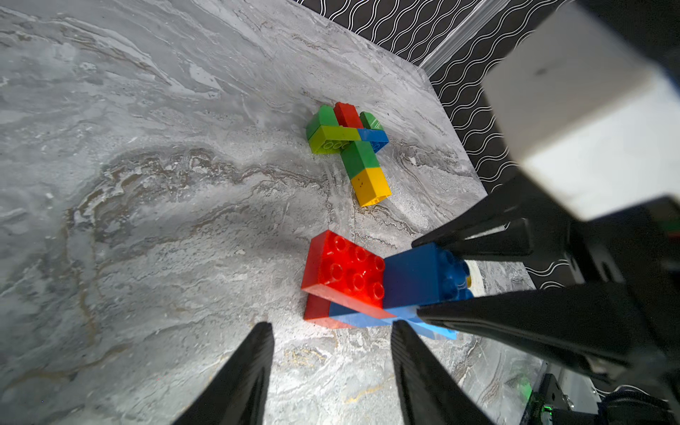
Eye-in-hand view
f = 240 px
(1) Can the hand, opened 2 cm, get around the yellow brick located at 369,182?
[1] Yes
[2] No
Solution: 2
